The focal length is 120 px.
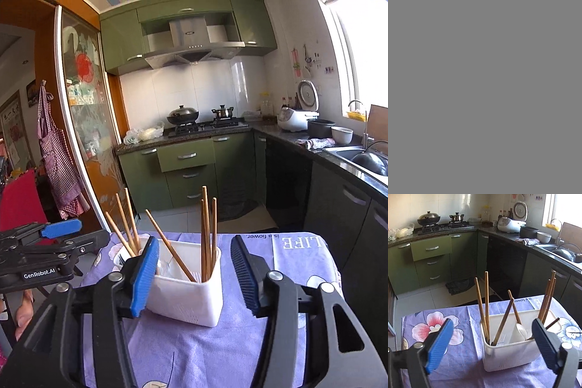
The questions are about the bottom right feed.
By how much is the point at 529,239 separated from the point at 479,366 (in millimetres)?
1044

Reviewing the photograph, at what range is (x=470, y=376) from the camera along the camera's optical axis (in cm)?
25.0

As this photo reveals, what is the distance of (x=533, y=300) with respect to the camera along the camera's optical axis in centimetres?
48.9

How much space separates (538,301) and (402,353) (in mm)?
505

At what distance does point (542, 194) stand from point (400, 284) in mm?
2122

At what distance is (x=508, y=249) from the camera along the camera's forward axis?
3.594 ft

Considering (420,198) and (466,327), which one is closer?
(466,327)

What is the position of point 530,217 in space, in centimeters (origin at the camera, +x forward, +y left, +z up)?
(132.5, -57.8, 95.3)

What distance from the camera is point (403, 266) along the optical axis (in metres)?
1.255

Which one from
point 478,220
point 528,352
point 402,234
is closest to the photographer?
point 528,352

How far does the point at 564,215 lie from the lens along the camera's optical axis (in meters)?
1.025

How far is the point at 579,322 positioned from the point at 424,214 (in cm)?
195.6

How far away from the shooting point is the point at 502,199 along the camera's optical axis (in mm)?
1551

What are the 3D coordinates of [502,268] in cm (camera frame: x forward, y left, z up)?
(128.6, -17.8, 23.8)

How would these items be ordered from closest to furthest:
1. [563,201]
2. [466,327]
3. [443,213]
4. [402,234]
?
1. [466,327]
2. [563,201]
3. [402,234]
4. [443,213]

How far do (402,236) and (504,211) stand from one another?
1.495 meters

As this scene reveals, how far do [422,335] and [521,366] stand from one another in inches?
11.85

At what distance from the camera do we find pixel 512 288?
1.231 m

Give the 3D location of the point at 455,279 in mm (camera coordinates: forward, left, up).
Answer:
(1785, 439, 162)

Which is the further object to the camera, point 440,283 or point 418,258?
point 440,283

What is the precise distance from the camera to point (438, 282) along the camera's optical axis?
1658 mm

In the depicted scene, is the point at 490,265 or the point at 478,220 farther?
the point at 478,220

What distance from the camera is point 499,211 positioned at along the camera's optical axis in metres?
1.566
